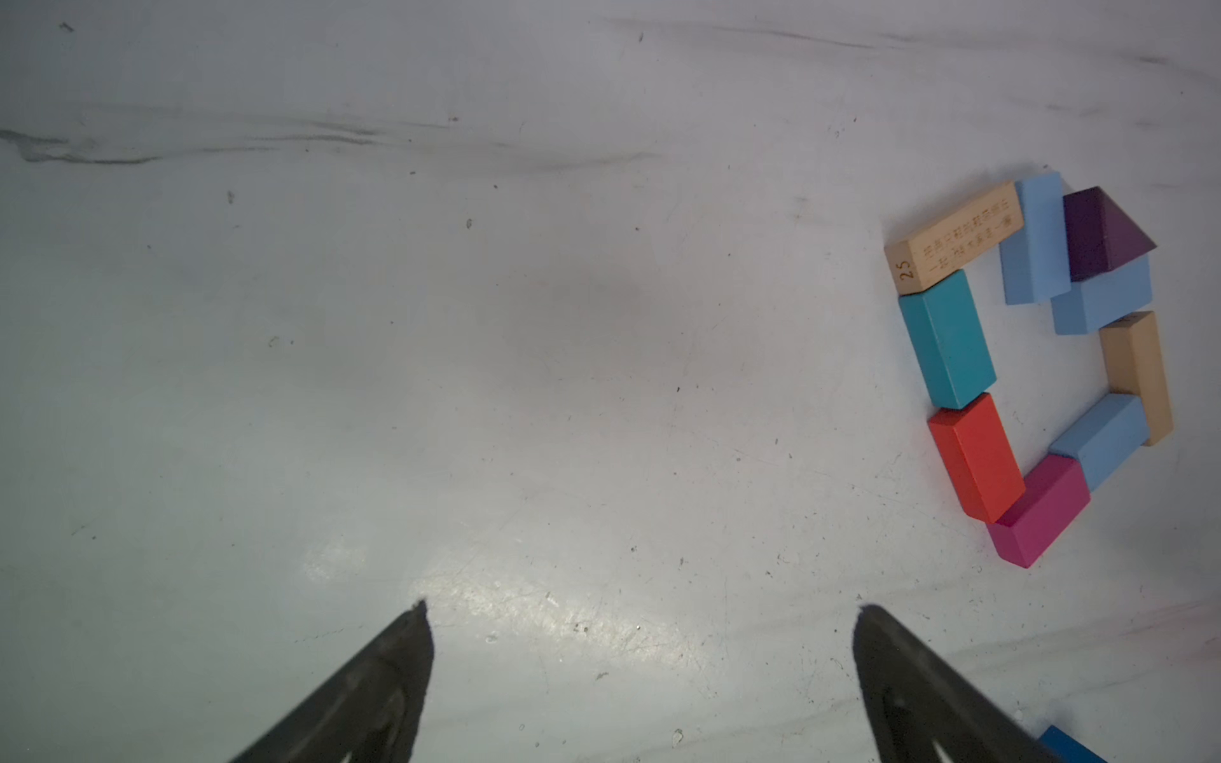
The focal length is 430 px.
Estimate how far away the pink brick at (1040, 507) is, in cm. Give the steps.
Physical size ~ 6.5 cm
Opposite edges: (998, 554), (1080, 464)
Size in the image = sqrt((1080 - 998)**2 + (554 - 464)**2) = 122 px
Depth = focal length * physical size / size in the image = 430 * 6.5 / 122 = 22.9 cm
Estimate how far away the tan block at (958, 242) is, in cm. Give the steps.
Physical size ~ 2.5 cm
Opposite edges: (944, 217), (969, 261)
Size in the image = sqrt((969 - 944)**2 + (261 - 217)**2) = 51 px
Depth = focal length * physical size / size in the image = 430 * 2.5 / 51 = 21.1 cm
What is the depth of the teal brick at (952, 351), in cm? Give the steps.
Physical size ~ 5.9 cm
Opposite edges: (931, 287), (969, 402)
Size in the image = sqrt((969 - 931)**2 + (402 - 287)**2) = 121 px
Depth = focal length * physical size / size in the image = 430 * 5.9 / 121 = 21.0 cm
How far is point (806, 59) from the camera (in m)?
0.193
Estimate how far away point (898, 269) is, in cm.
21.1
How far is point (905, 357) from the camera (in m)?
0.221
